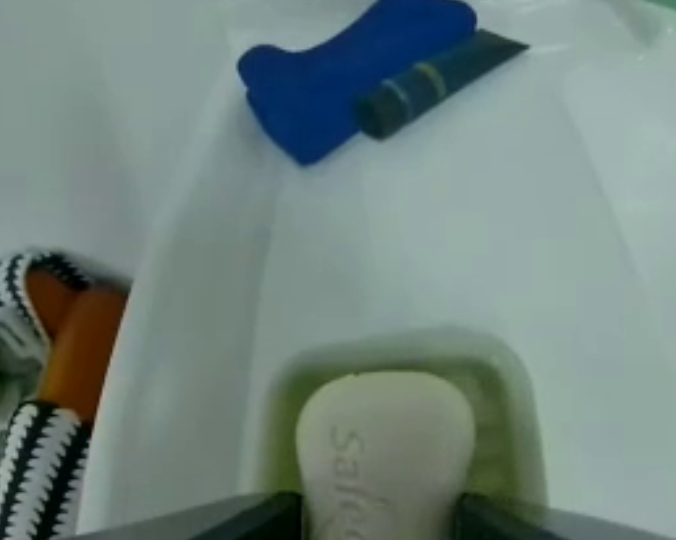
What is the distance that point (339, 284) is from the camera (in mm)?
187

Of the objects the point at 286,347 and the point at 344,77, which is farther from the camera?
the point at 344,77

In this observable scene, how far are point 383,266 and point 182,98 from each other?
1.074 ft

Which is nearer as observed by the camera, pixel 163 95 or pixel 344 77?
pixel 344 77

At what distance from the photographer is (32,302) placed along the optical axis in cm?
63.0

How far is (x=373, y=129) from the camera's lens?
0.213 m

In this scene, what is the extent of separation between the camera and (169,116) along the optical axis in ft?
1.343

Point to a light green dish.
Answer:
[509, 410]

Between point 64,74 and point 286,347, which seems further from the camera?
point 64,74

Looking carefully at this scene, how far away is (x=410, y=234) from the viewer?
18.9 centimetres

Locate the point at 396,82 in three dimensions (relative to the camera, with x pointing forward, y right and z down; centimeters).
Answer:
(20.6, 3.1, -10.3)

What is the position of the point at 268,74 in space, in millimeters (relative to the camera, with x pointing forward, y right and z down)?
(217, -40, -112)

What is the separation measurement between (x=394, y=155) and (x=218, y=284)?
116 millimetres

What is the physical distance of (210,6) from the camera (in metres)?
0.307

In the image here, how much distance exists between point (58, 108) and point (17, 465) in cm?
53.0

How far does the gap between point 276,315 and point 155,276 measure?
0.193ft

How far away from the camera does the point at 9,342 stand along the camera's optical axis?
63.6 cm

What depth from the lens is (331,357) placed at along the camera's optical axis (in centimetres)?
17.0
